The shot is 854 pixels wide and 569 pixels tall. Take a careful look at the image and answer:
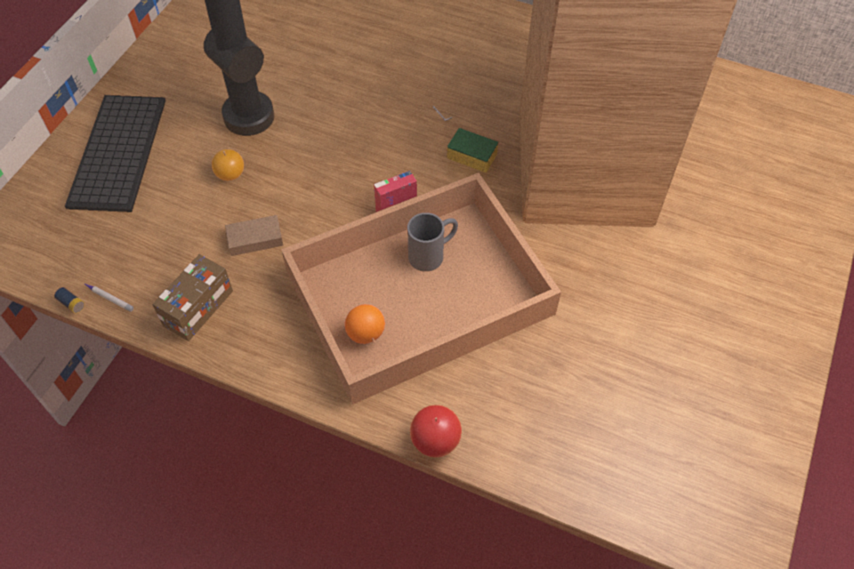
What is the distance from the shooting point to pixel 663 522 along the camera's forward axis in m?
1.37

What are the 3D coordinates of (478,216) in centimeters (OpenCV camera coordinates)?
(9.9, -13.2, 169.6)

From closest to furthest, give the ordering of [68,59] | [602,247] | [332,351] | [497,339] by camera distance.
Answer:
[332,351], [497,339], [602,247], [68,59]

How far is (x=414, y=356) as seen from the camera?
4.747ft

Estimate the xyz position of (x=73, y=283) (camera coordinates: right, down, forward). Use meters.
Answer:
(-0.651, -0.002, 1.615)

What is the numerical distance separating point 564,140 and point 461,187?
0.786ft

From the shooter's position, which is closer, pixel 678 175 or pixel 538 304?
pixel 538 304

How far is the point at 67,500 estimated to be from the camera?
213.4cm

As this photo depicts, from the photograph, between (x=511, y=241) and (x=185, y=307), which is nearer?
(x=185, y=307)

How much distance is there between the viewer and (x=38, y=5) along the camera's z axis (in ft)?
10.25

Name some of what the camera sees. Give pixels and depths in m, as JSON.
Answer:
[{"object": "battery", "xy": [69, 300], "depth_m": 1.564}, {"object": "pen", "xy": [110, 298], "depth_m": 1.585}]

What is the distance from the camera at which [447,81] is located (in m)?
1.90

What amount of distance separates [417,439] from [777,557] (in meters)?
0.58

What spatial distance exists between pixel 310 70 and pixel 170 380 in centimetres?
92.4

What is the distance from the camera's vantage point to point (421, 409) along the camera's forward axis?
4.650 feet

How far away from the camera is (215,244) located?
5.457 feet

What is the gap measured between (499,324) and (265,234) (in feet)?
1.57

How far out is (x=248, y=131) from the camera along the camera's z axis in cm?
179.7
